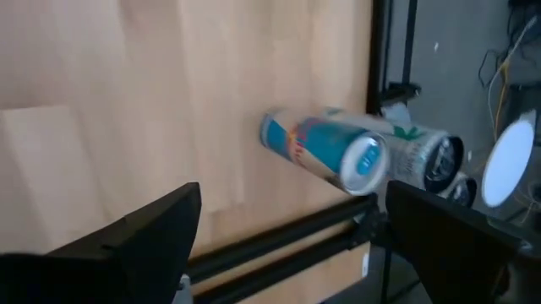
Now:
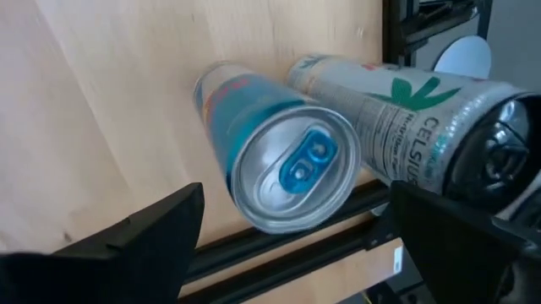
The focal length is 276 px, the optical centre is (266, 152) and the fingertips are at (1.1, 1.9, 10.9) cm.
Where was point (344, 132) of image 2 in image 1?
[382, 147]
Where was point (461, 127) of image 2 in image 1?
[429, 149]
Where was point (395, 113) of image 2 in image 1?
[397, 142]
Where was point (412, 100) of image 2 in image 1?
[405, 136]
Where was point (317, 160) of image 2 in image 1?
[372, 158]
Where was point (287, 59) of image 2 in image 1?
[316, 109]
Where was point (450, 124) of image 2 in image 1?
[425, 148]
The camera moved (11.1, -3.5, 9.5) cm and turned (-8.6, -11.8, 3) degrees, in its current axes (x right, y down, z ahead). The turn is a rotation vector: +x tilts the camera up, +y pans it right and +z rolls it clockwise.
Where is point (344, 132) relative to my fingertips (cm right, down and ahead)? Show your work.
In image 1: (382, 147)
Lens distortion: small
Corrected for the turn = (382, 147) rotated by (8.6, 11.8, -3) degrees = (458, 93)
Parallax in x = 458 - 344 = 114 px
Pixels from centre = 458 - 266 = 192 px
Depth = (focal length * move right - pixels from centre * move ahead) / parallax = (276 * 11.1 - 192 * 9.5) / 114 = (3063.6 - 1824) / 114 = 1239.6 / 114 = 10.9 cm
Right of the camera = (x - centre x) * depth / focal length = (344 - 266) * 10.9 / 276 = 3.1 cm
Down from the camera = (y - centre y) * depth / focal length = (132 - 152) * 10.9 / 276 = -0.8 cm
Offset = (right, down, depth) - fingertips = (3.1, -0.8, 10.9) - (1.1, 1.9, 10.9) = (2.0, -2.7, 0.0) cm
Between the fingers? no
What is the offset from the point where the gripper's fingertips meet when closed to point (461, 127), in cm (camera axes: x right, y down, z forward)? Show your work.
In image 1: (429, 149)
Lens distortion: small
Corrected for the turn = (429, 149) rotated by (8.6, 11.8, -3) degrees = (520, 91)
Parallax in x = 520 - 461 = 59 px
Pixels from centre = 520 - 266 = 254 px
Depth = (focal length * move right - pixels from centre * move ahead) / parallax = (276 * 11.1 - 254 * 9.5) / 59 = (3063.6 - 2413) / 59 = 650.6 / 59 = 11.0 cm
Right of the camera = (x - centre x) * depth / focal length = (461 - 266) * 11.0 / 276 = 7.8 cm
Down from the camera = (y - centre y) * depth / focal length = (127 - 152) * 11.0 / 276 = -1.0 cm
Offset = (right, down, depth) - fingertips = (7.8, -1.0, 11.0) - (1.1, 1.9, 10.9) = (6.7, -2.9, 0.1) cm
Between the fingers? no
